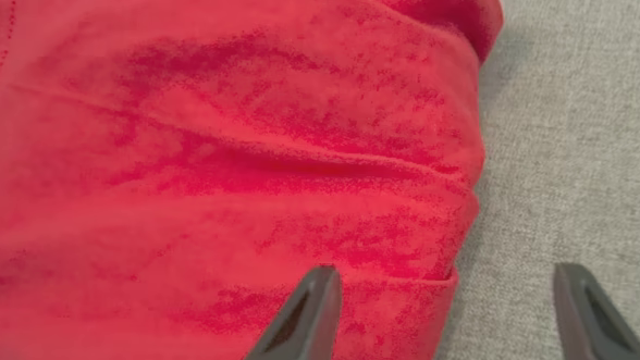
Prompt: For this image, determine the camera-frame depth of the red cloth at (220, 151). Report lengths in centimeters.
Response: 14.5

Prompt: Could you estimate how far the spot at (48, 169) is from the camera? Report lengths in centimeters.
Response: 16.0

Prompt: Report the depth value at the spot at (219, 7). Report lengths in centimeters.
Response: 14.7

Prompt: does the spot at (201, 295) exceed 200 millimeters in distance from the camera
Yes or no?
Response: no

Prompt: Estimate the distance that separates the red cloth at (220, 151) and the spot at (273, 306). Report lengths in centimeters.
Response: 4.3

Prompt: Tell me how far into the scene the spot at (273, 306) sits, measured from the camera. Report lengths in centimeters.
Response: 12.6

